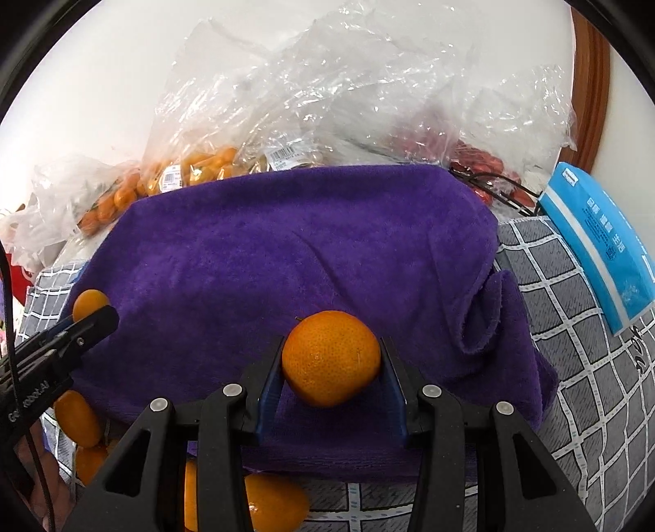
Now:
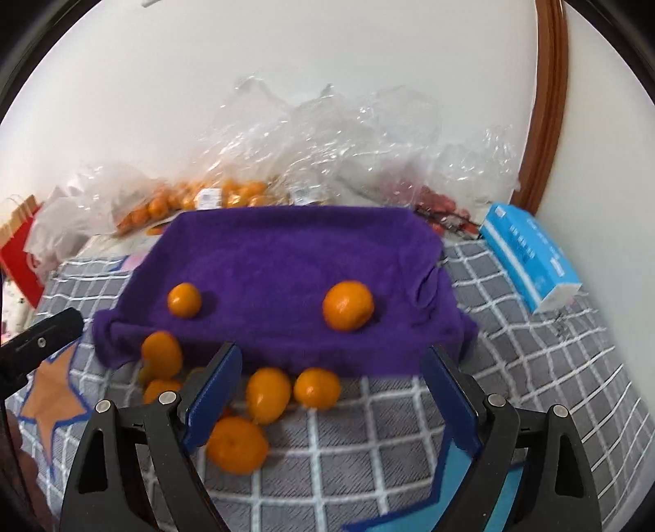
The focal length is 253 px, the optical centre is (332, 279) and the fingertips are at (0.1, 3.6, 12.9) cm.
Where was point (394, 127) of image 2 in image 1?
[410, 44]
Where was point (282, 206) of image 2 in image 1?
[252, 175]
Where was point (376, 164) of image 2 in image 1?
[385, 101]
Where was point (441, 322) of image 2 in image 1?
[510, 377]
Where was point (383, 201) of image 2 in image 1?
[401, 157]
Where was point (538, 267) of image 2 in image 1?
[628, 268]
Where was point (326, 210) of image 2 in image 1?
[313, 173]
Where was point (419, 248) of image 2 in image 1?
[463, 230]
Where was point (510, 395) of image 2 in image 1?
[580, 480]
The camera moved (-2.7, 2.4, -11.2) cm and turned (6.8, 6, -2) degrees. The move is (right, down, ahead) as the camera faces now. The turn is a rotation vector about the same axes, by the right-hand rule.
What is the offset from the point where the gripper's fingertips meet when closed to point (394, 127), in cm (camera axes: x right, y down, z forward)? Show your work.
Same point in image 1: (410, 44)
Lens distortion: too large to triangulate
Depth by eye ≈ 23.0 cm
Right of the camera ≈ 6.7 cm
Down from the camera ≈ -16.3 cm
From the fingertips = (right, down, depth) - fingertips = (6.7, -16.3, 23.0) - (0.1, 3.6, 12.9) = (6.6, -19.9, 10.1) cm
Between the fingers? no
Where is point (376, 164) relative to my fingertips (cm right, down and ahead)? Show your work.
Same point in image 1: (385, 101)
Lens distortion: too large to triangulate
Depth by eye ≈ 30.1 cm
Right of the camera ≈ 5.7 cm
Down from the camera ≈ -14.9 cm
From the fingertips = (right, down, depth) - fingertips = (5.7, -14.9, 30.1) - (0.1, 3.6, 12.9) = (5.6, -18.5, 17.2) cm
Between the fingers? no
